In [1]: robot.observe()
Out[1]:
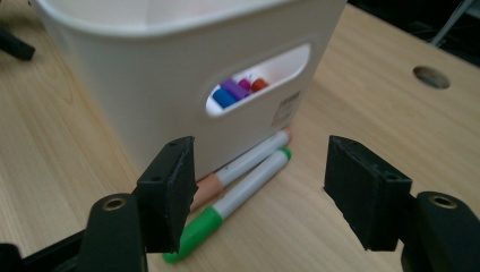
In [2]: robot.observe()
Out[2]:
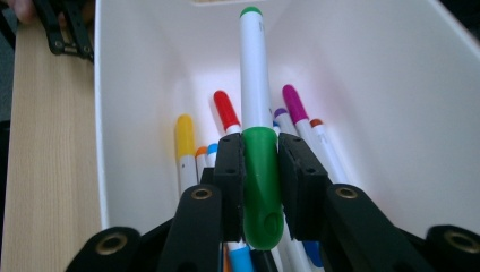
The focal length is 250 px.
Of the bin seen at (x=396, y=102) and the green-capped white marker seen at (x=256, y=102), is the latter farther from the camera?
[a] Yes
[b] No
b
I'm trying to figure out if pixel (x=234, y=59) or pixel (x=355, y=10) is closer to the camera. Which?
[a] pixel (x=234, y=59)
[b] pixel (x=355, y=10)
b
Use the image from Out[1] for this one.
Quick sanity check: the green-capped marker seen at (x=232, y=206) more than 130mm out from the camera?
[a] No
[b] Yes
b
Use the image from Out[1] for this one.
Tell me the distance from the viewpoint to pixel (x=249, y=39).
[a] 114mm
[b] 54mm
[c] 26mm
a
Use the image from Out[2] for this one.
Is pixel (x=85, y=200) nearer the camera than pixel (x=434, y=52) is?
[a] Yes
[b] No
b
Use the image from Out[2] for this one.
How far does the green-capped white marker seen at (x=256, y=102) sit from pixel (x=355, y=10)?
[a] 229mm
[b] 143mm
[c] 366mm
b
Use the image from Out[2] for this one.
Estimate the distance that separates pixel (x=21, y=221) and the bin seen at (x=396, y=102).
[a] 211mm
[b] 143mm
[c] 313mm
c
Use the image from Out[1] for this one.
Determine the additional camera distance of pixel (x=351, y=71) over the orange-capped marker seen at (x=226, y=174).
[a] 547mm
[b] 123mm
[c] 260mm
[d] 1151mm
b
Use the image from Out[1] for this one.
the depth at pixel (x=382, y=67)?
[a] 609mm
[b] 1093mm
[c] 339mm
c
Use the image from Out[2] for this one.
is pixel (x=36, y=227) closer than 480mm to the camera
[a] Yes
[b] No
a
